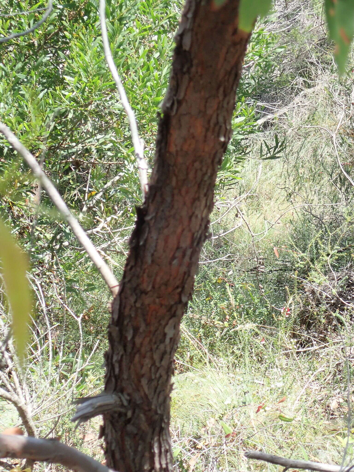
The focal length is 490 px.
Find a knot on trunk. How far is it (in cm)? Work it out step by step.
Position in the image: (98, 406)
Endpoints: (71, 418), (127, 399)
Size in pixels = sqrt((127 - 71)**2 + (418 - 399)**2) = 59 px
True size ~ 10.0 cm
Depth = focal length * true size / size in pixels = 490 * 10.0 / 59 = 83.1 cm
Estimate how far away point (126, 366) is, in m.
0.851
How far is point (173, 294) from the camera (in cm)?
82.7
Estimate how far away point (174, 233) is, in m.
0.808
